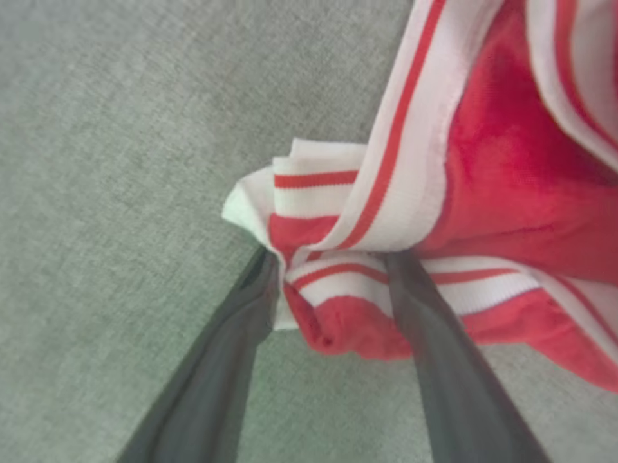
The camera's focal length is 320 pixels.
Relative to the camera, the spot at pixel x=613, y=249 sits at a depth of 8 cm.
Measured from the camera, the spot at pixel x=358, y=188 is 8 cm away.
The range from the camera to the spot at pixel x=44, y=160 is 9 cm.
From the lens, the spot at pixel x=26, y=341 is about 11 cm away.
